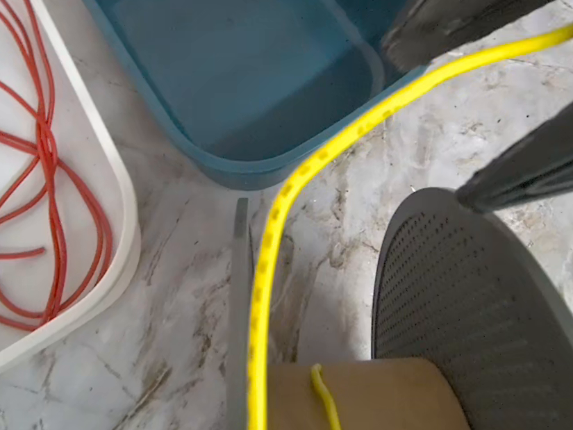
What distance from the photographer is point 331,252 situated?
0.285 meters

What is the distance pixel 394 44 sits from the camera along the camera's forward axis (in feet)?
0.422

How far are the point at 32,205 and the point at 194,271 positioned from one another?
0.106 m

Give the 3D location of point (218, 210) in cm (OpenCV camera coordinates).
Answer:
(-4.3, -0.2, 28.6)

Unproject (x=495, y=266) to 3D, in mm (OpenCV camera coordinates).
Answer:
(48, 11, 114)

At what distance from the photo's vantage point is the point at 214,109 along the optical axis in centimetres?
29.6

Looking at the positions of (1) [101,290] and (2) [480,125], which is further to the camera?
(2) [480,125]

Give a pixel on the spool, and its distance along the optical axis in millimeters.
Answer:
(494,377), 116 millimeters

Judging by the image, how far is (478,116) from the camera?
1.036 feet

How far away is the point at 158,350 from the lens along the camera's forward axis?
0.865 ft

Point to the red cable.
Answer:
(46, 140)

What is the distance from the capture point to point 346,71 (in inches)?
12.32

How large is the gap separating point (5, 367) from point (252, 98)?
196 millimetres

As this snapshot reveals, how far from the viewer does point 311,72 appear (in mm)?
311

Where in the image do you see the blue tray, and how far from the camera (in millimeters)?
(213, 3), 319 millimeters

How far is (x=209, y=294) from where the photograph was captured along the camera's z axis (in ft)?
0.897

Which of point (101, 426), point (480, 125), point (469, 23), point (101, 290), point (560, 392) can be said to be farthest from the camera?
point (480, 125)

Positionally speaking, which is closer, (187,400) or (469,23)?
(469,23)

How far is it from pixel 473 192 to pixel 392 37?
48 millimetres

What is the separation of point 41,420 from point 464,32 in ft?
0.871
